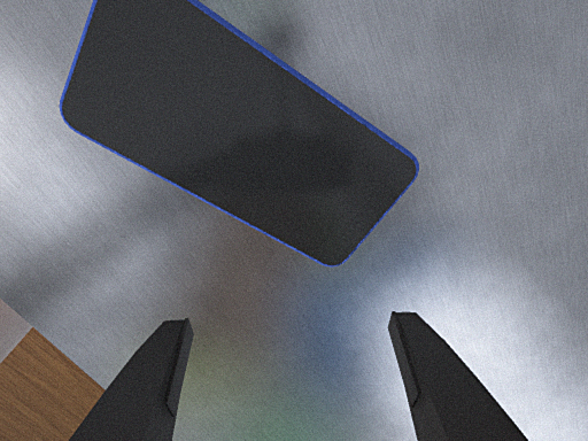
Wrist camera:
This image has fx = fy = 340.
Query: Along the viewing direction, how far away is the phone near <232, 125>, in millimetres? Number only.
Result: 146
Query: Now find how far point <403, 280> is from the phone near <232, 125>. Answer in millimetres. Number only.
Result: 129
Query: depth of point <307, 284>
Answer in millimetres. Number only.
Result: 197
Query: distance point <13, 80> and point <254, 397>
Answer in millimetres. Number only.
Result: 228
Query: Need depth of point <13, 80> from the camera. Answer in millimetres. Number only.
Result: 143
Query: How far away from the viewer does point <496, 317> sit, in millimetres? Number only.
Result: 214
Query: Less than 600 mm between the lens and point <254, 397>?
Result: Yes.
